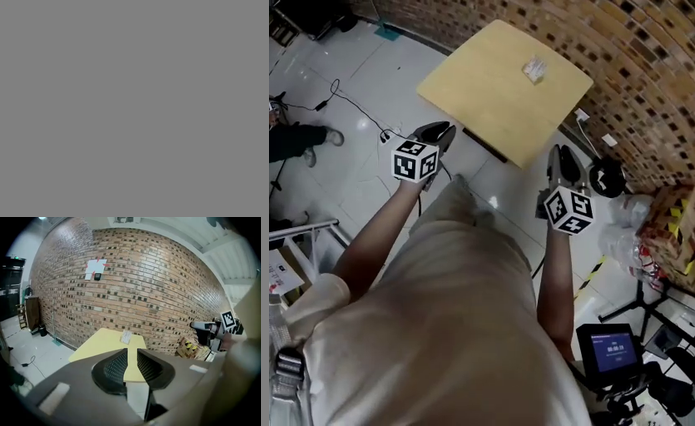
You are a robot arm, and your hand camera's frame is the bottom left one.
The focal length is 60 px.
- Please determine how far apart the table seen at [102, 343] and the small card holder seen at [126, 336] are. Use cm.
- roughly 25.3 cm
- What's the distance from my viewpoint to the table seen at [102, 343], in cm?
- roughly 53.4 cm
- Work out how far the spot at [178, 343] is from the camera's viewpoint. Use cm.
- roughly 93.9 cm
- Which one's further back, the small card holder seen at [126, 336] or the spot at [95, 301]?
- the spot at [95, 301]
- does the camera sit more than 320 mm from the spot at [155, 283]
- yes
